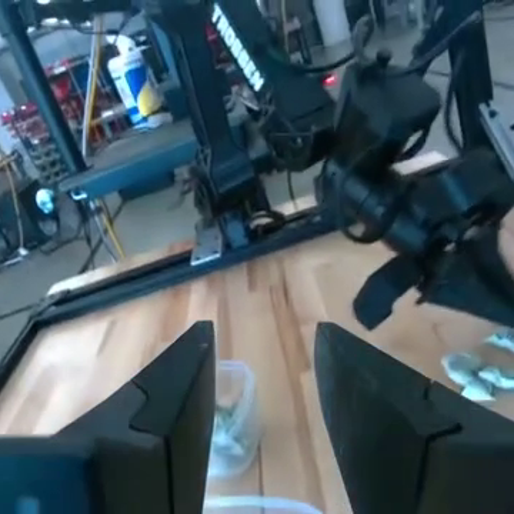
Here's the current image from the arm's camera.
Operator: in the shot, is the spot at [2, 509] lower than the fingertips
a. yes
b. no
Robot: a
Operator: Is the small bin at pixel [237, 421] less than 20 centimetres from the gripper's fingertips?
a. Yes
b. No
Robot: b
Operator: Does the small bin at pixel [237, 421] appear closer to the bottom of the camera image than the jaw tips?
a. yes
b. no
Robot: a
